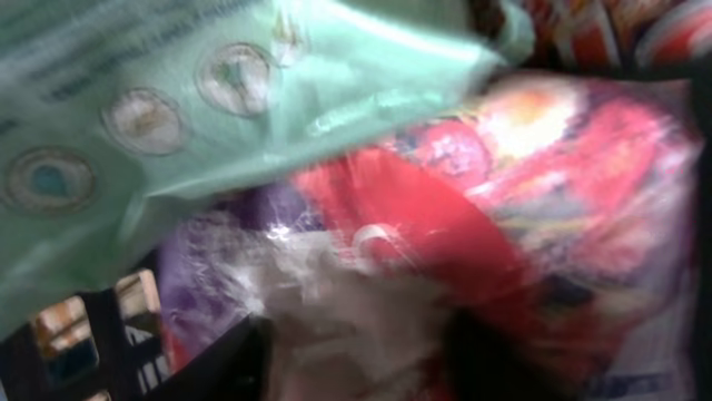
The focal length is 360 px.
Question: How much do I need to move up or down, in my own frame, to center the gripper on the mint-green packet, in cm?
Answer: up by 6.1

Question: Exercise: find the lateral displacement from the fingertips to the mint-green packet. Give it in cm.
Answer: left by 3.1

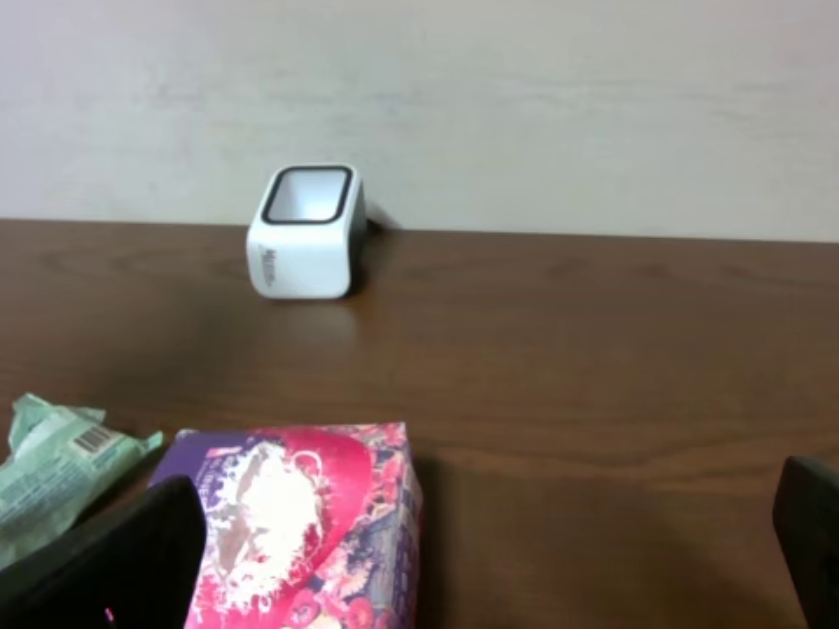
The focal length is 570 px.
Question: Exercise: find the lateral displacement from the fingertips to the package at 310,490. Give it in cm.
Answer: left by 7.2

